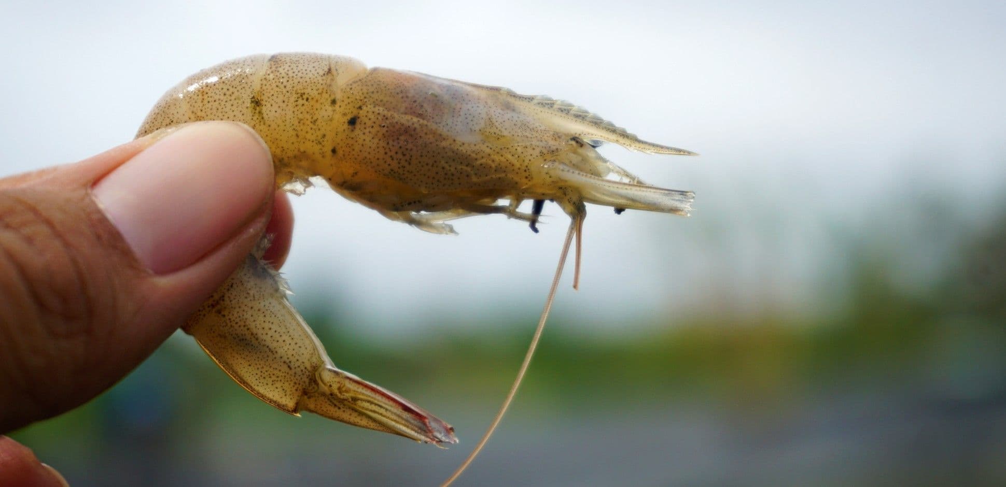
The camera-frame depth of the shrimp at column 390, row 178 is 8 centimetres.
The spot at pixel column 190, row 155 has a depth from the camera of 7 centimetres.
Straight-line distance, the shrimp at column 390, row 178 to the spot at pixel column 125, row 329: 3 centimetres.
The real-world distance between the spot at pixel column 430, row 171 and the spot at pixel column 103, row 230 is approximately 3 centimetres.
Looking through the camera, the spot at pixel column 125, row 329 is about 6 centimetres away.
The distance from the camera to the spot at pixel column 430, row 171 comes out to 8 centimetres.
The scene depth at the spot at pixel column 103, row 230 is 6 centimetres.
